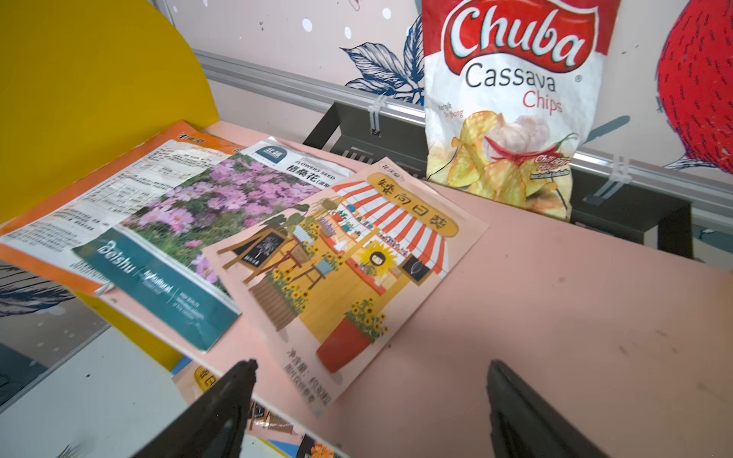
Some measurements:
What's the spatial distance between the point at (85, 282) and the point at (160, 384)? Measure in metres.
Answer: 0.461 m
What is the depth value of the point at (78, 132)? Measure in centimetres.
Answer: 20.3 cm
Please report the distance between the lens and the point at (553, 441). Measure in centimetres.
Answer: 6.0 cm
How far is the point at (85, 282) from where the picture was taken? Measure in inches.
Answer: 5.8 in
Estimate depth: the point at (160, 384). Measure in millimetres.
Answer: 473 mm
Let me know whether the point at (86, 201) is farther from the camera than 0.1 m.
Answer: yes
